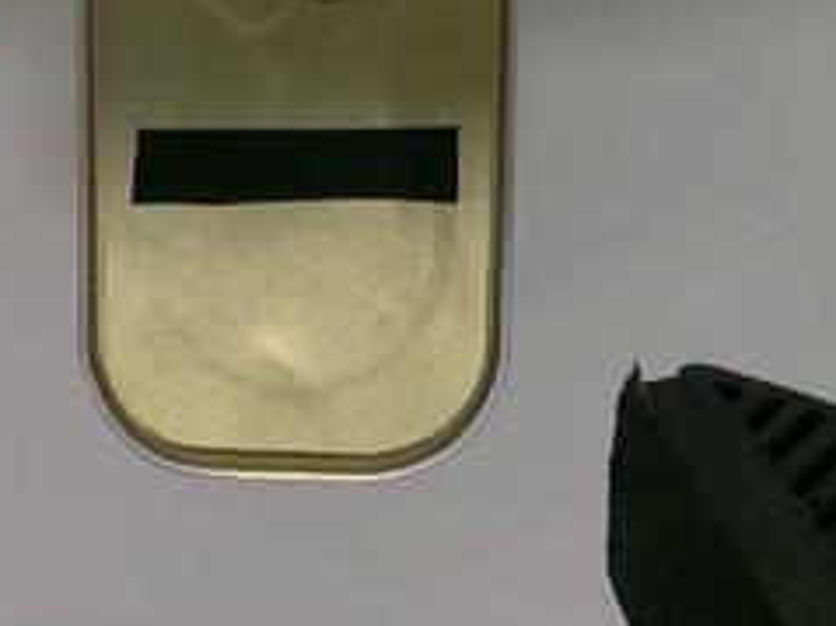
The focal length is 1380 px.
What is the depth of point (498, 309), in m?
0.183
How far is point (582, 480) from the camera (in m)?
0.233
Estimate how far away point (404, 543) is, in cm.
23.7
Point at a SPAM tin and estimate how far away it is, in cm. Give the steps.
Pixel: (299, 330)
Edges: (85, 87), (505, 87)
Span in the image = 505 − 85 = 420 px
True span ≈ 5.5 cm
Distance from the camera = focal length × true span ÷ span in the image = 1380 × 5.5 ÷ 420 = 18.1 cm
